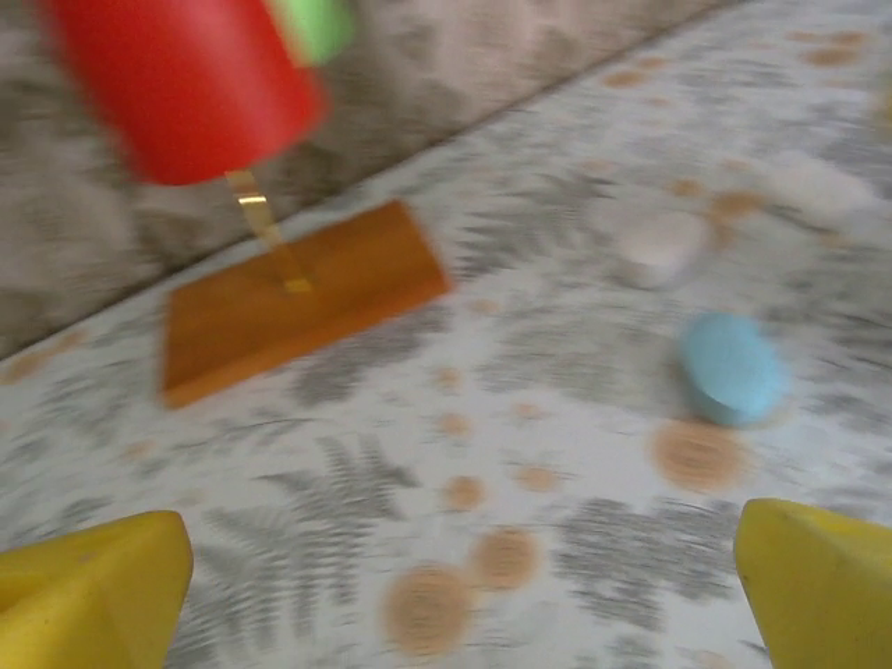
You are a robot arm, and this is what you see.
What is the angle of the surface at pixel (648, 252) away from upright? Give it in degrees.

87

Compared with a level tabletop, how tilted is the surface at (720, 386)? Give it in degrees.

12

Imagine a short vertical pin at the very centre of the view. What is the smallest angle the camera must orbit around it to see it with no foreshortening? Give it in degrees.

44

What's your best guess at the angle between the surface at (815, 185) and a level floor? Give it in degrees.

5

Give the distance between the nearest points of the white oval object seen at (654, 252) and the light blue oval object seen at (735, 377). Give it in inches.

2.1

